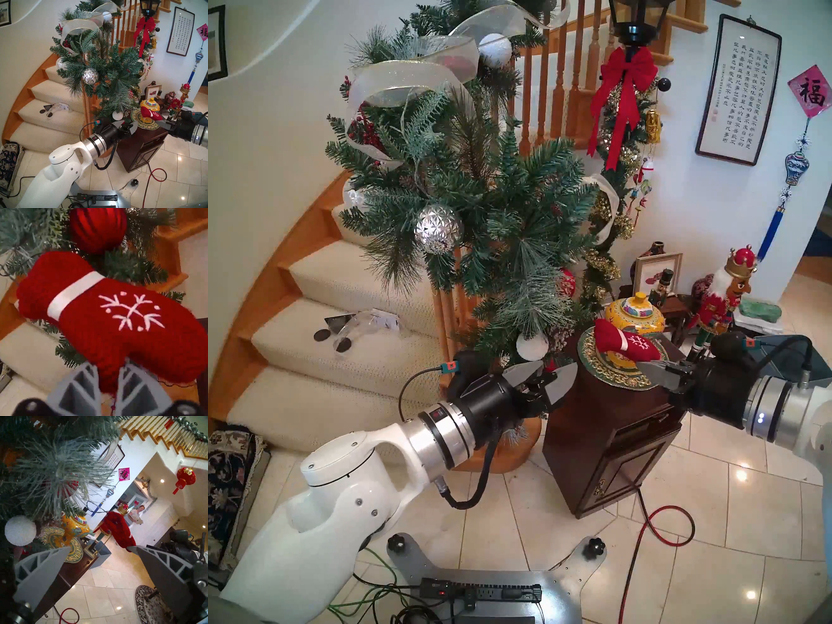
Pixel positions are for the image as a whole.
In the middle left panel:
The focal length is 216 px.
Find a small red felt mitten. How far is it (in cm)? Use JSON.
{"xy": [114, 320], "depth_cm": 10.9}
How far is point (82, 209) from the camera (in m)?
0.25
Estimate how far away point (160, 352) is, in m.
0.11
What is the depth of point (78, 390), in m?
0.08
